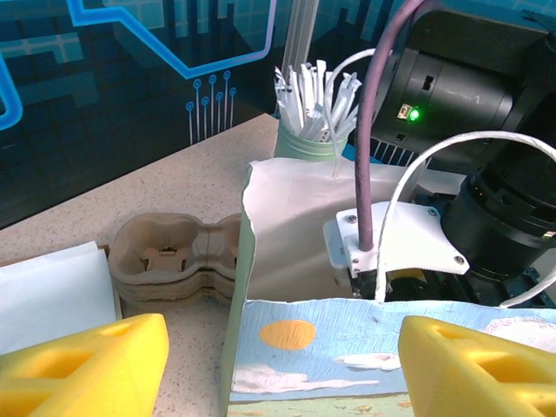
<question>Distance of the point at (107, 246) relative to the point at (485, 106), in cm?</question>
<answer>approximately 41.4 cm</answer>
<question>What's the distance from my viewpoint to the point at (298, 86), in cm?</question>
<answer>approximately 52.9 cm</answer>
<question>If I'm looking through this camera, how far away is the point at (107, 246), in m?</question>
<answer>approximately 0.415 m</answer>
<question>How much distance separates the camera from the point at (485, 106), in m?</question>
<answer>approximately 0.149 m</answer>
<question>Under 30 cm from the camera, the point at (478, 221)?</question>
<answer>yes</answer>
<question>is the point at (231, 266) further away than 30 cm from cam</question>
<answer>yes</answer>
